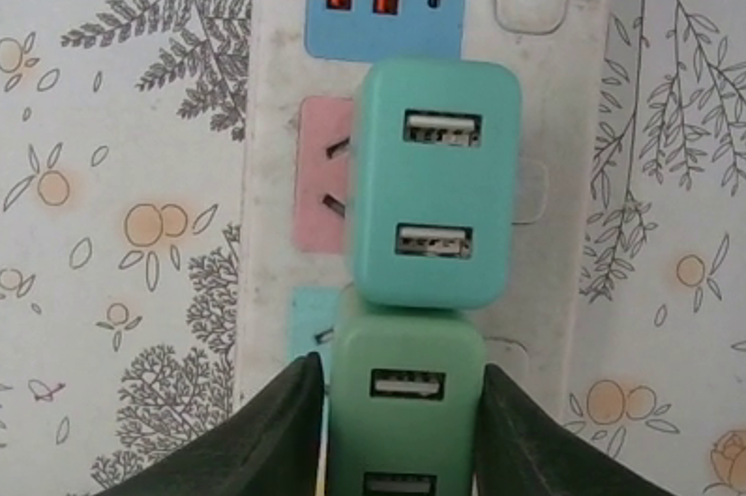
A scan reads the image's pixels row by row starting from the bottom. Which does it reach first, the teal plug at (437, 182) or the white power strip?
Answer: the teal plug
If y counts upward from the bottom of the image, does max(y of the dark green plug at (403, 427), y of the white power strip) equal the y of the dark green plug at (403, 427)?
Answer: no
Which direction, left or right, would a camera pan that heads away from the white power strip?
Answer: left
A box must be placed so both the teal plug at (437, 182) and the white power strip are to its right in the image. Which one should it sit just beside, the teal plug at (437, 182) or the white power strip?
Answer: the teal plug
